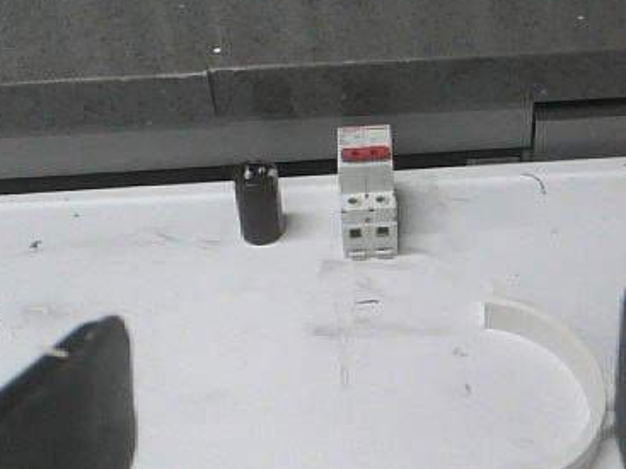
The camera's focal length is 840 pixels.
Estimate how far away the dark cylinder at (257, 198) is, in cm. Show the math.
Actual size ≈ 5.8 cm
Endpoints: (253, 161), (263, 244)
Size in the image = sqrt((263 - 253)^2 + (244 - 161)^2) = 84 px
Distance = focal length * actual size / size in the image = 840 * 5.8 / 84 = 58.0 cm
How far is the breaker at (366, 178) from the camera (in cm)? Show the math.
Actual size ≈ 8.4 cm
Endpoints: (363, 127), (371, 256)
Size in the image = sqrt((371 - 363)^2 + (256 - 127)^2) = 129 px
Distance = focal length * actual size / size in the image = 840 * 8.4 / 129 = 54.7 cm
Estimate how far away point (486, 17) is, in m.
0.611
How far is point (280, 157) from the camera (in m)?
0.623
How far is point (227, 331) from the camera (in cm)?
50.0
